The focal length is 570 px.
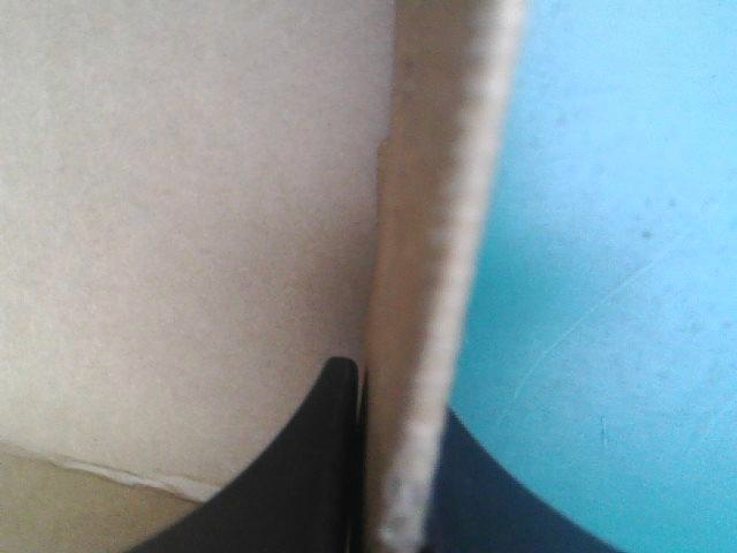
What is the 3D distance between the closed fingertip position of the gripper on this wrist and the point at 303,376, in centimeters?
4.7

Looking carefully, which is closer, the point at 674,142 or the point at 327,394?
the point at 327,394

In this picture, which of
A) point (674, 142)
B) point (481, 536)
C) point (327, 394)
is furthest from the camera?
point (674, 142)

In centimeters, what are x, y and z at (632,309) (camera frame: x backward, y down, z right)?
(-15.2, 1.6, 7.0)

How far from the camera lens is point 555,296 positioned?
15.4 centimetres

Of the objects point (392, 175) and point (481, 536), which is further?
point (392, 175)

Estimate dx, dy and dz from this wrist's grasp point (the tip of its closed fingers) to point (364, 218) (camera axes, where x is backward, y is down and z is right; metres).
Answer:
(-0.031, -0.041, -0.002)

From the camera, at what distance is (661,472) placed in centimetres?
16.0

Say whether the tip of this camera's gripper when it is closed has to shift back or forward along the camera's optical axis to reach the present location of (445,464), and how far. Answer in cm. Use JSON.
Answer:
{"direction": "back", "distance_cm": 4.3}

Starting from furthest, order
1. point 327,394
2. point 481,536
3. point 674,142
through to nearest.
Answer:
point 674,142
point 327,394
point 481,536

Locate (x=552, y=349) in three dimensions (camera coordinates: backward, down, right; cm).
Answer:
(-15.7, 2.7, 5.1)

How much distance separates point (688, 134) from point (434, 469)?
110 millimetres

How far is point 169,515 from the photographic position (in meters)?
0.18

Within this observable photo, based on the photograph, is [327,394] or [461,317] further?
[461,317]

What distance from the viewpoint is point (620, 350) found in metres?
0.15

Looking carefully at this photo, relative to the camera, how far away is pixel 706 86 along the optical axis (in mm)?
138

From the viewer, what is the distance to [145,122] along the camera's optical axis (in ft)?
0.51

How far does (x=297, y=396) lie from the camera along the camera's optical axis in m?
0.17

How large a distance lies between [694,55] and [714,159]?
1.00 inches

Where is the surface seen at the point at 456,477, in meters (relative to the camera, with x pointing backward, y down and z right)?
(-0.076, 0.030, 0.012)

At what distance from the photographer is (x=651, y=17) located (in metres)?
0.14

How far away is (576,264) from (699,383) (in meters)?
0.05

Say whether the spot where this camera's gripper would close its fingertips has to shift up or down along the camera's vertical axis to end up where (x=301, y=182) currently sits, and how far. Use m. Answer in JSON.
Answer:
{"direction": "up", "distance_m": 0.050}

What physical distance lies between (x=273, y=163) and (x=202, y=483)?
10.1 centimetres

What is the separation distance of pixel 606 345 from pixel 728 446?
43mm

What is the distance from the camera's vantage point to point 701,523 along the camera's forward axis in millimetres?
161

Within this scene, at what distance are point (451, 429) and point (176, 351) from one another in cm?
10.5
